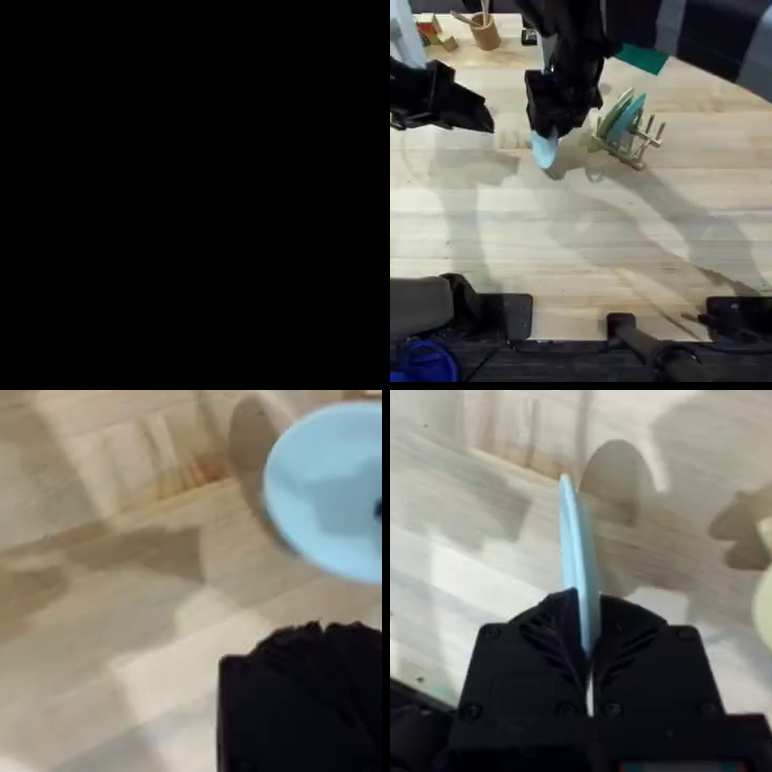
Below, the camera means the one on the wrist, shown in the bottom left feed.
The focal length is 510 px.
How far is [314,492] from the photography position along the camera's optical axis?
0.913 feet

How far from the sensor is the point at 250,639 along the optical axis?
360 millimetres

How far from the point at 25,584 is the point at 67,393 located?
10.1cm

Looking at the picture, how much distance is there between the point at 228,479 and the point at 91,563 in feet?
0.33

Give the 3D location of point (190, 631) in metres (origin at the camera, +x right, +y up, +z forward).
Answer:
(0.000, -0.034, 0.335)

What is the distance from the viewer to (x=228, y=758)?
0.13m

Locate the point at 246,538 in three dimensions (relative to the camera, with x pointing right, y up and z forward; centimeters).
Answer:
(3.7, 2.8, 33.7)

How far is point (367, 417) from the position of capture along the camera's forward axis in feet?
0.77

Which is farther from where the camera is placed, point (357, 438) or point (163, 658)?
point (163, 658)

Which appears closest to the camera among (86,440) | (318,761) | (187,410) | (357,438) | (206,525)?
(318,761)

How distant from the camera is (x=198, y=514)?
0.32 meters

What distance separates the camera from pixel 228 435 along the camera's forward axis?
0.31 m

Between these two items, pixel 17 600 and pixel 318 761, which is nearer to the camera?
pixel 318 761

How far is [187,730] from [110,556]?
0.14 metres

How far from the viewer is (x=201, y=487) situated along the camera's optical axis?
31.2cm

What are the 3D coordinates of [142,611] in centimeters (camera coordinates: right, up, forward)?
(-3.0, -1.9, 31.5)

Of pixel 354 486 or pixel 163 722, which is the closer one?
pixel 354 486

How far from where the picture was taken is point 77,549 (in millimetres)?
287

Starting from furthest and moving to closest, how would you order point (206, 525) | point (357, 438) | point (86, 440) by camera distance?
point (206, 525) > point (86, 440) > point (357, 438)

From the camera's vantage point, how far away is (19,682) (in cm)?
29.0

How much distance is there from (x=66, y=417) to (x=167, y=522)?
0.08 m

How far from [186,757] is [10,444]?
23.4 centimetres
